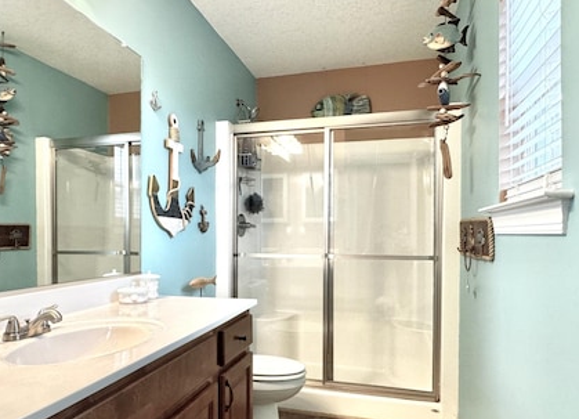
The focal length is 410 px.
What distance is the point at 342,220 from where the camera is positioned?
3105mm

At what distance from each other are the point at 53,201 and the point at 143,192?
54 cm

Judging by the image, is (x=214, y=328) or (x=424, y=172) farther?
(x=424, y=172)

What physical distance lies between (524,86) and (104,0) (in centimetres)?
164

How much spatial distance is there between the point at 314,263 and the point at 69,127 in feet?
6.83

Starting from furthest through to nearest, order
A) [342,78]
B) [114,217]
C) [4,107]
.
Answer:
1. [342,78]
2. [114,217]
3. [4,107]

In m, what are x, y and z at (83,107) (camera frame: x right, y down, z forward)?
(-0.81, -0.40, 1.54)

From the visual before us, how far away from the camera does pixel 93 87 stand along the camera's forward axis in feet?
5.32

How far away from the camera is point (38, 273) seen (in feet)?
4.32

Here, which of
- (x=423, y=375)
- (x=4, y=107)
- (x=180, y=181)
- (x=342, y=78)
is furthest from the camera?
(x=342, y=78)

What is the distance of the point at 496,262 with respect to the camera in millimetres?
1650

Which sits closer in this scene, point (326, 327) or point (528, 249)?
point (528, 249)

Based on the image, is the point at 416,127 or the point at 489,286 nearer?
the point at 489,286

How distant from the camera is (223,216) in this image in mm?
2903

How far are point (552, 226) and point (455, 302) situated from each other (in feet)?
5.23

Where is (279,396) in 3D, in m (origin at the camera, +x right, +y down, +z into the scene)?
(-0.06, 1.01, 2.17)

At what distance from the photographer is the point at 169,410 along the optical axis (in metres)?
1.12

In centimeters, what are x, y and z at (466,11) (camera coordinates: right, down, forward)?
(92, -104, 225)

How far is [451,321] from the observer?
8.29 feet

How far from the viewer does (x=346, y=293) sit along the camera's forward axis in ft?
10.2

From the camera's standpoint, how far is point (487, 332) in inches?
70.9

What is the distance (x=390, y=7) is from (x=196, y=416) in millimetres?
2501

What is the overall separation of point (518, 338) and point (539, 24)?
95 cm
